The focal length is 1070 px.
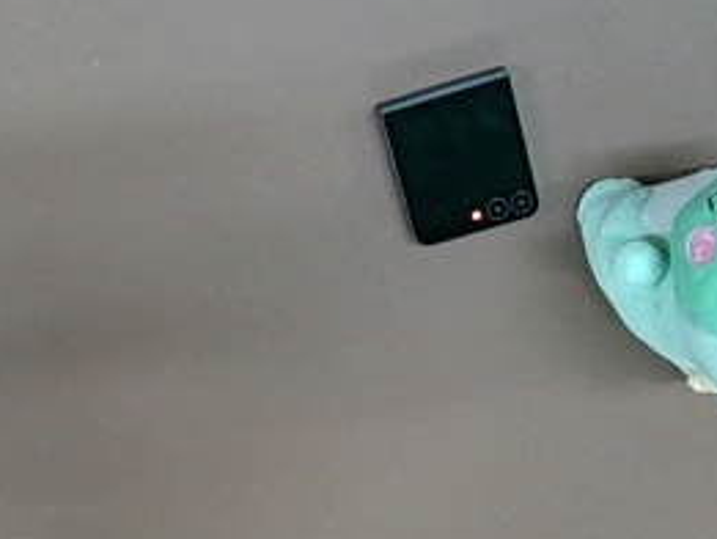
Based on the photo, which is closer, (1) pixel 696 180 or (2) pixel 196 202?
(1) pixel 696 180

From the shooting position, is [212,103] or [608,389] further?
[608,389]

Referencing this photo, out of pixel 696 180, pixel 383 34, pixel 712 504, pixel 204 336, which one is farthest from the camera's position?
pixel 712 504

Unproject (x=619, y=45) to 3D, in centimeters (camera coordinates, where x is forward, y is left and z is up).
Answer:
(58.4, -13.5, 11.8)

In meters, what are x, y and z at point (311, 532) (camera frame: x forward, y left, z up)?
(0.648, 0.029, -0.160)

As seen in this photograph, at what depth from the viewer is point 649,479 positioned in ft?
2.148

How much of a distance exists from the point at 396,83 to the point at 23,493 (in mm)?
329

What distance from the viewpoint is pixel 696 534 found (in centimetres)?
66.7

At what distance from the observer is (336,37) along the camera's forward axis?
571 millimetres

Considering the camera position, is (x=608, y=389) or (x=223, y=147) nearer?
(x=223, y=147)

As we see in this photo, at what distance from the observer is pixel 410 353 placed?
24.47 inches

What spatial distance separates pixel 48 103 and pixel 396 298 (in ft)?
0.732

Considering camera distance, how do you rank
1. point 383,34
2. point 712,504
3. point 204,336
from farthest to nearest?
point 712,504, point 204,336, point 383,34

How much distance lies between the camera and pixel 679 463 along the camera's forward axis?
0.653 metres

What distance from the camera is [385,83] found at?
0.580 metres

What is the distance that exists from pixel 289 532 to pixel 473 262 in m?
0.198

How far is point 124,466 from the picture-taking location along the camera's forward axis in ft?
2.056

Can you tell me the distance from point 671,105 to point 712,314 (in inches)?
6.41

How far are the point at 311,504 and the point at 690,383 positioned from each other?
0.229 meters

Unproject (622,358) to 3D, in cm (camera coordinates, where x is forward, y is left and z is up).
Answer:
(63.2, -14.9, -5.1)

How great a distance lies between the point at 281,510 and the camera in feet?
2.106

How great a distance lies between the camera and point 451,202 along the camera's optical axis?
0.594m

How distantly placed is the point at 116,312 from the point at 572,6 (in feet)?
0.978
